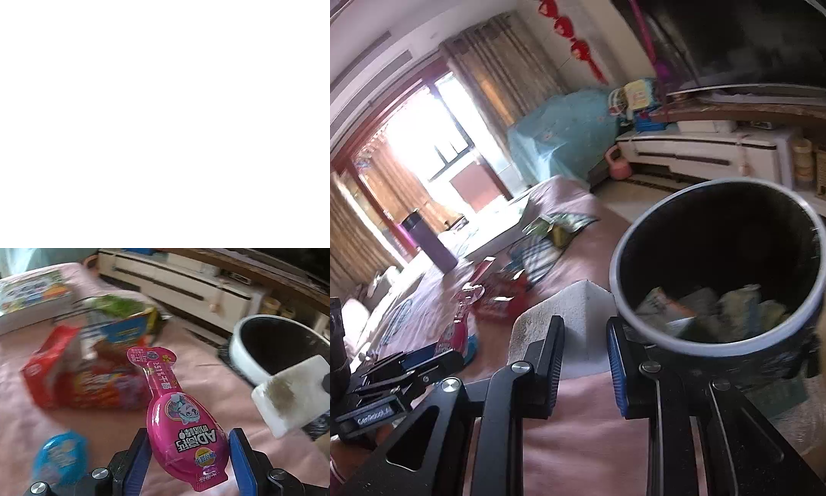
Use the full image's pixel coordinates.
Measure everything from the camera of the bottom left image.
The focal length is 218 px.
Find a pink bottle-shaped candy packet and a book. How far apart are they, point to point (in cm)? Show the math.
Pink bottle-shaped candy packet: pixel (181, 425), depth ≈ 11.1 cm
Book: pixel (30, 297), depth ≈ 27.7 cm
Offset across the image ≈ 30.8 cm
Depth offset = 27.7 - 11.1 = 16.6 cm
Straight-line distance = √(offset across the image² + depth offset²) = √(30.8² + 16.6²) = 35.0 cm
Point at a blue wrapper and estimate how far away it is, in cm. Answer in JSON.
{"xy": [60, 457], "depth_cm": 14.0}
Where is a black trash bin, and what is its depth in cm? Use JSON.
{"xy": [273, 343], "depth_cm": 38.1}
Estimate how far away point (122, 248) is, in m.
1.30
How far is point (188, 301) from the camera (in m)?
1.18
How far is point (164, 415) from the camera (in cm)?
11.4
